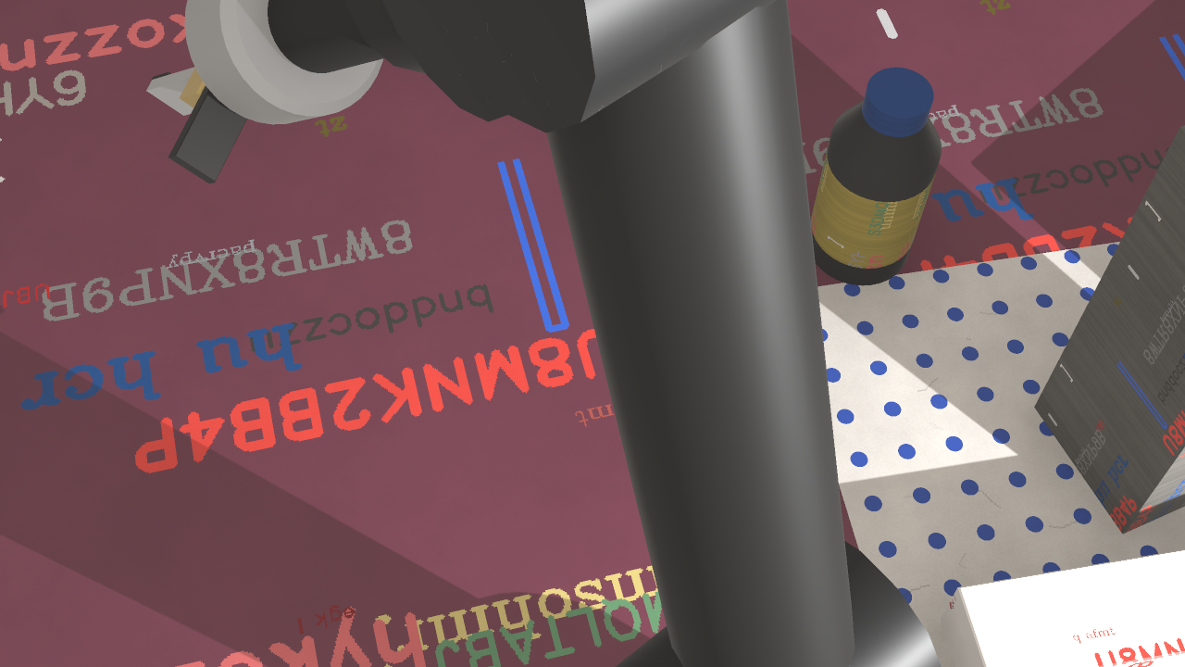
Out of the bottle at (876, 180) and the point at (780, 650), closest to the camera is the point at (780, 650).
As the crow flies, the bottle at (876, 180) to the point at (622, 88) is 43.3 cm.
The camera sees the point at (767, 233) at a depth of 35.3 cm.
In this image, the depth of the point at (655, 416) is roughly 39.1 cm.
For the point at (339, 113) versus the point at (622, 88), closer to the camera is the point at (622, 88).
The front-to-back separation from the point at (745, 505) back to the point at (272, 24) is 16.0 cm.
